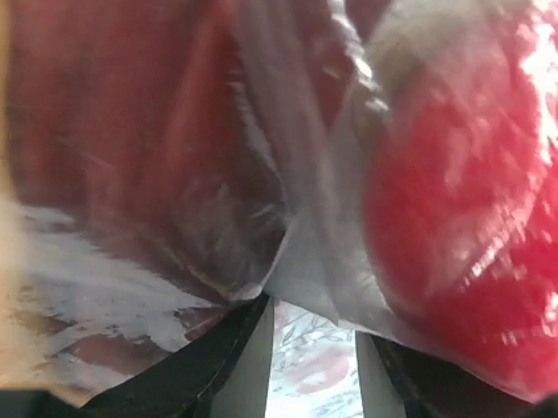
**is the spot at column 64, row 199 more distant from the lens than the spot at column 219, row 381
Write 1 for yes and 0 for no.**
1

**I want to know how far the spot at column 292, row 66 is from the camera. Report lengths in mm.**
103 mm

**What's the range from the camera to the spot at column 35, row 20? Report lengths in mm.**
92 mm

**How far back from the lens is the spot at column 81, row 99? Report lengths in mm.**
102 mm

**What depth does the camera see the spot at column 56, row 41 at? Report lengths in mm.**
95 mm

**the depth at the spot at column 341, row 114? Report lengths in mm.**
106 mm

